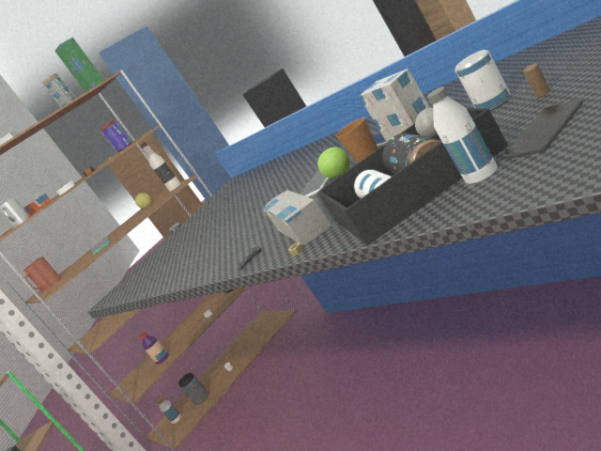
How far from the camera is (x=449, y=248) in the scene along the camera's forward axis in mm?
1968

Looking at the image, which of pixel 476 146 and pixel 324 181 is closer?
pixel 476 146

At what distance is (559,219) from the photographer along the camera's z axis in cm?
78.8

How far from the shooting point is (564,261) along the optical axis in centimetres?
177.1

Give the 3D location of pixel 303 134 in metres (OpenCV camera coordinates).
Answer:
(0.011, -0.308, 1.996)

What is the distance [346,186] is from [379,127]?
202 millimetres

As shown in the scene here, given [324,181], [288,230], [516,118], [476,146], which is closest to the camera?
[476,146]

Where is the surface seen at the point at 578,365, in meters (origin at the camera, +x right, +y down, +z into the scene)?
(0.707, 0.354, 1.504)

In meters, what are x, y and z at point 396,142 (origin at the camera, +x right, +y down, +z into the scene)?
(0.181, -0.156, 1.108)

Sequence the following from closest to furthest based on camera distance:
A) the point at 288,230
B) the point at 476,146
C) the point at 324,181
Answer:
the point at 476,146 < the point at 288,230 < the point at 324,181

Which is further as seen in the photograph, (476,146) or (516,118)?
(516,118)

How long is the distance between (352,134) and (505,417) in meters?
0.813

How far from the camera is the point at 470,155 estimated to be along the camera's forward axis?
3.118 ft

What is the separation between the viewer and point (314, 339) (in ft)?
7.872

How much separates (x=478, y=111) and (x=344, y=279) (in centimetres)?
138.4

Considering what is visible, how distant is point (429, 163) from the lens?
998 mm

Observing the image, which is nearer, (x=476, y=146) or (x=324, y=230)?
(x=476, y=146)

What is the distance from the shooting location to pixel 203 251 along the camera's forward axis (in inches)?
63.47

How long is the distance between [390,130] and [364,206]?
0.353 meters

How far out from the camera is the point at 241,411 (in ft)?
7.392

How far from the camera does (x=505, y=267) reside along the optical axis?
1896mm

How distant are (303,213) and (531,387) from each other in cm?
82.0

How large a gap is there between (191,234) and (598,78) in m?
1.245
